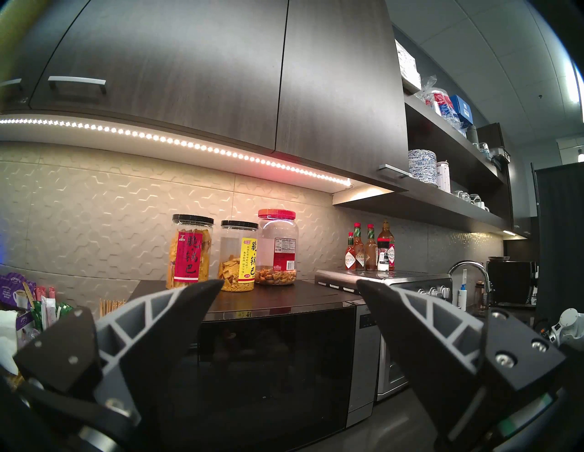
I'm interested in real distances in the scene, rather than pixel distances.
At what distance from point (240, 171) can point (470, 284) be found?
191.4 cm

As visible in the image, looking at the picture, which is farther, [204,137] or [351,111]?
[351,111]

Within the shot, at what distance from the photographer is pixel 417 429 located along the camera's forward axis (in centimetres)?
40.3

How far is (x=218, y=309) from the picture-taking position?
1.179 ft

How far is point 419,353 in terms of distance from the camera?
0.07m

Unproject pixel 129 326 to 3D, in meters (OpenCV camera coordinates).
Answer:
(-0.051, 0.032, 0.062)

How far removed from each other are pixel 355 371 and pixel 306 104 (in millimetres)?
597

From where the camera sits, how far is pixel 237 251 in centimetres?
53.4

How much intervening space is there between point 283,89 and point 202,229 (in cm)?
36.0

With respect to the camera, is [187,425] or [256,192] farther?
[256,192]

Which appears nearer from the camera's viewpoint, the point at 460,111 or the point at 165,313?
the point at 165,313

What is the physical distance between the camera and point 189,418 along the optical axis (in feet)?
0.91

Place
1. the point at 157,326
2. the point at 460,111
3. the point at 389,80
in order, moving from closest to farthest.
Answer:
the point at 157,326 < the point at 389,80 < the point at 460,111

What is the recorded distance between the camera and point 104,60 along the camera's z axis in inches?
11.28

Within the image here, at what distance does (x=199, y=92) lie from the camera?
369 mm

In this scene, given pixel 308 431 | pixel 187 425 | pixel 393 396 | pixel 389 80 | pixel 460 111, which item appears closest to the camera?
pixel 187 425

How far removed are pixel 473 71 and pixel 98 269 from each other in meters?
3.03

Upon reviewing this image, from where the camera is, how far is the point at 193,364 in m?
0.29

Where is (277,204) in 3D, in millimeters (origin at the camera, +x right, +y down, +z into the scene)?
(-50, -74, 821)

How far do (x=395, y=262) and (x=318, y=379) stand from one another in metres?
0.93

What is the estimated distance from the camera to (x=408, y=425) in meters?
0.42

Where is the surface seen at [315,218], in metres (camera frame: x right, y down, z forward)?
(0.103, -0.026, 0.904)

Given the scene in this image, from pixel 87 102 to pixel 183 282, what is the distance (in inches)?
15.16
